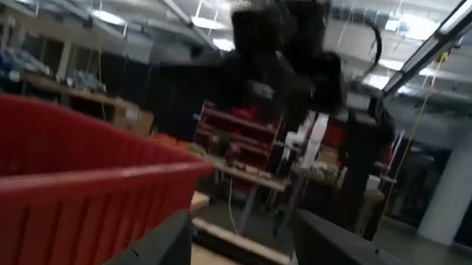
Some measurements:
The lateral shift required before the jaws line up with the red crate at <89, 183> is 4.9 inches left.
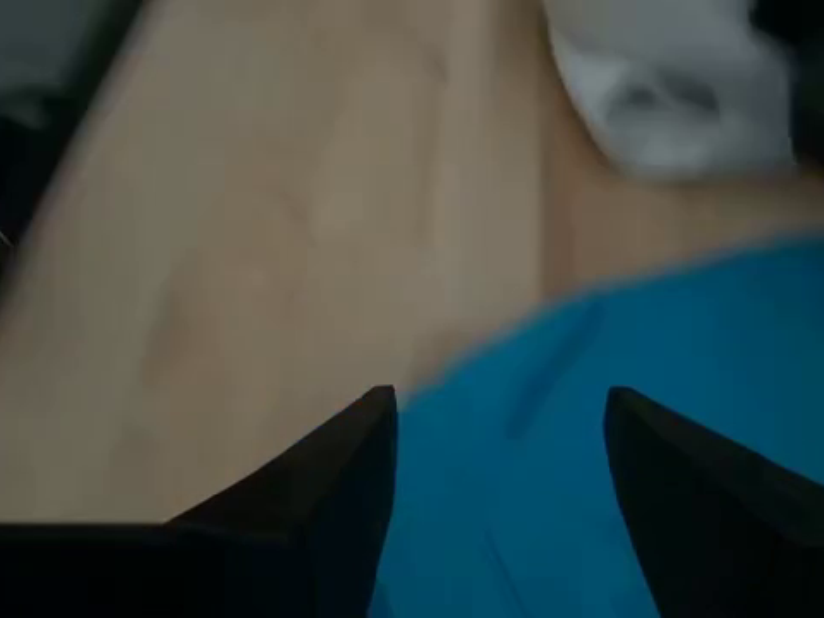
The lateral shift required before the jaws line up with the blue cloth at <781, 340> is 4.6 inches right.
